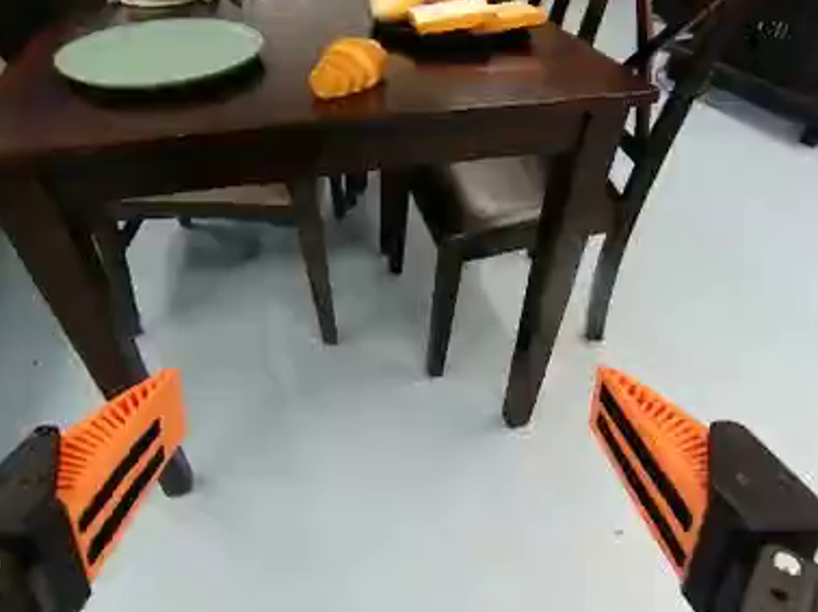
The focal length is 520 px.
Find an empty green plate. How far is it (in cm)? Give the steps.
Pixel: (161, 55)
Edge pixels: (54, 60), (257, 47)
Span in pixels = √((257 − 54)² + (60 − 47)²) = 203 px
True span ≈ 24.8 cm
Distance = focal length × true span / span in pixels = 520 × 24.8 / 203 = 63.5 cm
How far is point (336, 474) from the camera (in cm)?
97.7
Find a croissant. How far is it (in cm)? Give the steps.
Pixel: (347, 68)
Edge pixels: (340, 39), (354, 95)
Span in pixels = √((354 − 340)² + (95 − 39)²) = 58 px
True span ≈ 6.7 cm
Distance = focal length × true span / span in pixels = 520 × 6.7 / 58 = 60.1 cm
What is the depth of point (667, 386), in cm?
113.9
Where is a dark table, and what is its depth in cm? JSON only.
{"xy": [299, 128], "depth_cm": 55.7}
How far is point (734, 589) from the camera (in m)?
0.108
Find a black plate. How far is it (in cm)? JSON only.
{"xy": [418, 37], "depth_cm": 74.5}
